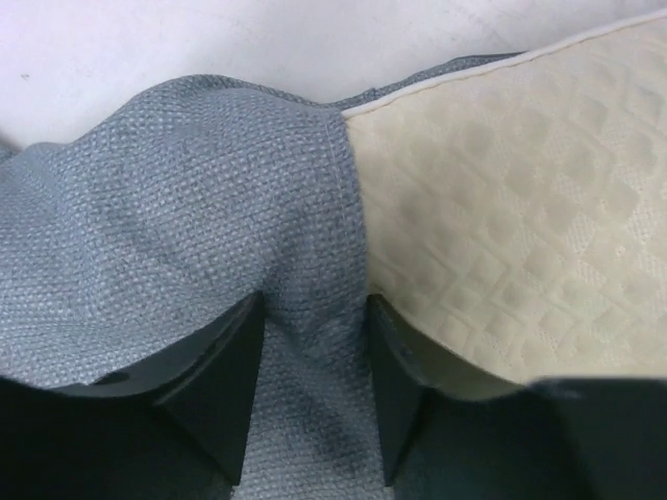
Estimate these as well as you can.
**From the camera's point of view, is the point at [260, 325] or the point at [406, 44] farther away?**
The point at [406, 44], it's more distant.

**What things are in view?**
grey-blue cloth, cream quilted fabric, white surface, black gripper fingers

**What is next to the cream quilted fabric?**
a grey-blue fabric

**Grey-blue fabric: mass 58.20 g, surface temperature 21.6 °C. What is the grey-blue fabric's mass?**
The grey-blue fabric's mass is 58.20 g.

**Quick one: depth of the point located at [176, 207]? Give it in inches.**
I'd estimate 5.4 inches.

**distance from camera to the point at [644, 183]? Give it in inches.**
5.9 inches, roughly.

**Judging by depth only, is the point at [144, 34] nearer to the viewer than the point at [338, 197]? True or false?**
False

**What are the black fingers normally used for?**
gripping and picking things up

